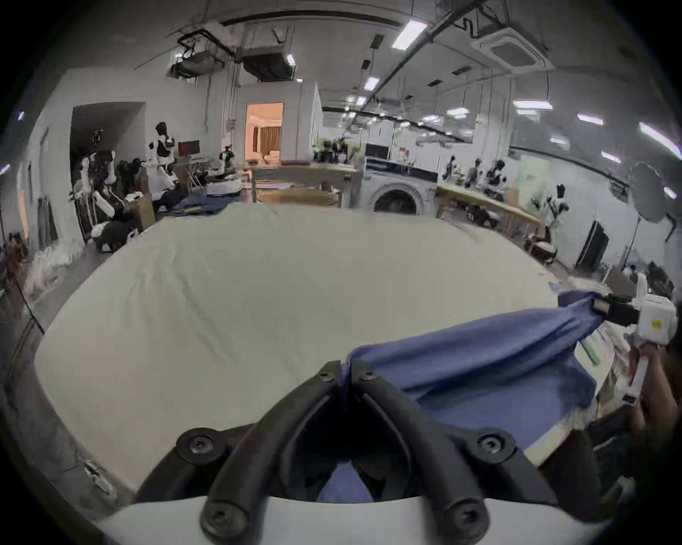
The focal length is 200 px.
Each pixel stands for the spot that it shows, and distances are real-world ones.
Straight-line distance, the point at (382,279) to the point at (229,219): 0.64 meters.
The estimated depth of the point at (382,279) from the camera is 0.49 meters.
Relative to the camera, the point at (283,125) is deeper than the point at (389,266) by 4.20 meters.
The z-distance from the camera to the point at (374,186) is 1.36 meters.
Of the point at (341,288) and the point at (229,219), the one sitting further away is the point at (229,219).
